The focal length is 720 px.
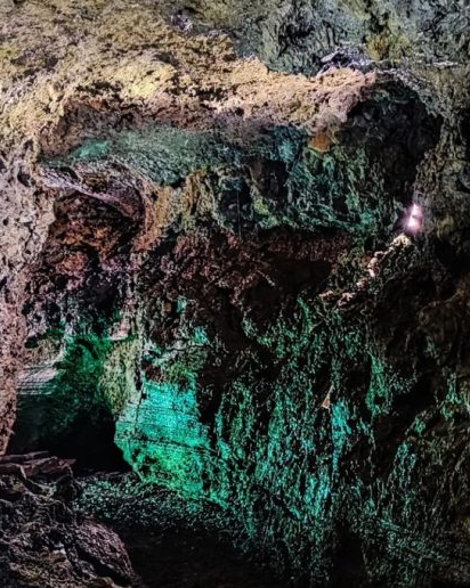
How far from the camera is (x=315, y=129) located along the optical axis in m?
4.05

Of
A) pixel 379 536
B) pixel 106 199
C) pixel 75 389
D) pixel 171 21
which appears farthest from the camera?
pixel 75 389

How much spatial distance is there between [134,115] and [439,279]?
186cm

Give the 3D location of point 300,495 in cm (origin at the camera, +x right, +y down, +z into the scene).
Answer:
(37, 115, 401)

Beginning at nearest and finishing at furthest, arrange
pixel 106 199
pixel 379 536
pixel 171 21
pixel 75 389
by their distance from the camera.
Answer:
pixel 171 21 < pixel 379 536 < pixel 106 199 < pixel 75 389

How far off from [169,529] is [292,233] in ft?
7.06

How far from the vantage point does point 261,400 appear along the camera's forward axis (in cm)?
438

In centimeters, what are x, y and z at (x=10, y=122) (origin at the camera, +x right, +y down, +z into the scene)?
(-104, -80, 359)

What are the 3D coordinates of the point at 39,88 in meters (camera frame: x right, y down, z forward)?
(-0.85, -0.90, 3.37)

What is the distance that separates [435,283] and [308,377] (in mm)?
938

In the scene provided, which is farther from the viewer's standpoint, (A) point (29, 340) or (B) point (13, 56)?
(A) point (29, 340)

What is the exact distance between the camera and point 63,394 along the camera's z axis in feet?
19.9

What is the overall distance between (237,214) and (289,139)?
2.56 ft

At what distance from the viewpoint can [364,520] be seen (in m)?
3.57

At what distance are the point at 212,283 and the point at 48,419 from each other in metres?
2.17

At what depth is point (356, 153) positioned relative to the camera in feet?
13.3

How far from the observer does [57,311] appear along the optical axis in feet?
18.0

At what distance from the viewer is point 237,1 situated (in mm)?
2636

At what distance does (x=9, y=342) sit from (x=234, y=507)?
1.71 meters

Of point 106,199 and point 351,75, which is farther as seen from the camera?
point 106,199

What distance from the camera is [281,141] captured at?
4.23 m

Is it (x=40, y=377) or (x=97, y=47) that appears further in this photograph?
(x=40, y=377)

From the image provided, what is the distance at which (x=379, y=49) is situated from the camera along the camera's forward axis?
284 centimetres
